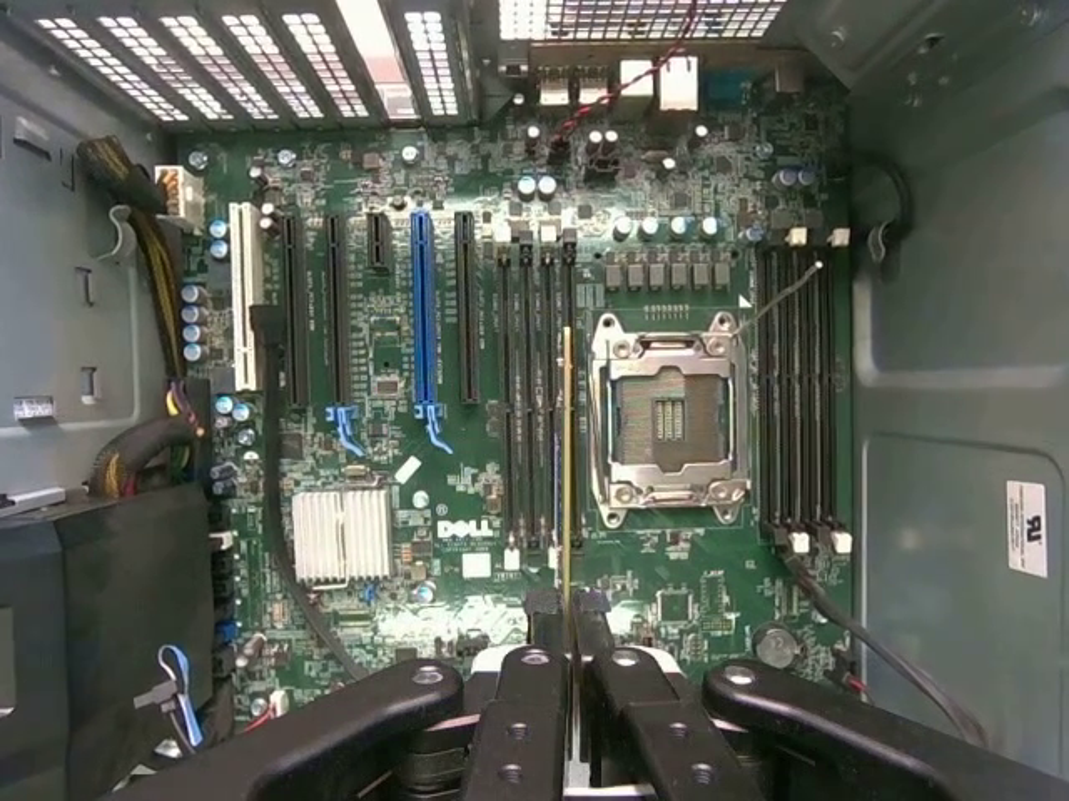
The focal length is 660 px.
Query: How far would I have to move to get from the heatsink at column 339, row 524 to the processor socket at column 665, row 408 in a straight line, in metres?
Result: 0.165 metres
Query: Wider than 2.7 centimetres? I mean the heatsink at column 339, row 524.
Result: yes
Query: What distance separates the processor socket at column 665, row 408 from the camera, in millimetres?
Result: 318 millimetres
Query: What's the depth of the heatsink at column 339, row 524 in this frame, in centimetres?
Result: 31.2 centimetres
